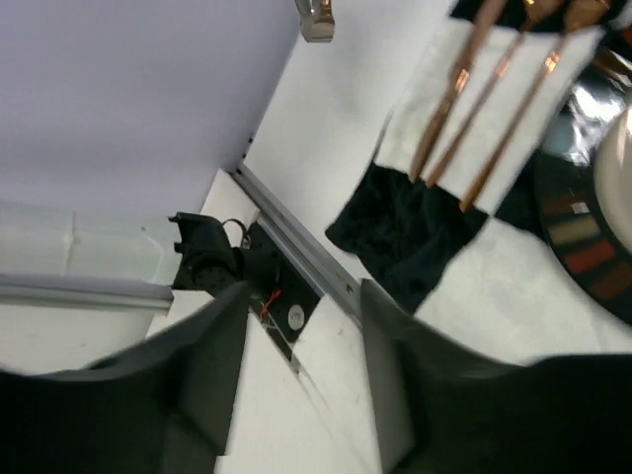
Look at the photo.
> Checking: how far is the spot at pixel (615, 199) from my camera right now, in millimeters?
238
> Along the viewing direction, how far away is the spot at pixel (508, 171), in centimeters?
30.2
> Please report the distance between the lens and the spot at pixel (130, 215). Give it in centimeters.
68.9
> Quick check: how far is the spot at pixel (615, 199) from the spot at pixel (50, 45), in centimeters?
65.4
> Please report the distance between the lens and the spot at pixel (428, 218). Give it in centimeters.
34.7
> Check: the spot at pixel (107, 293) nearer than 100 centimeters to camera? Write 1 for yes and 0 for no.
1
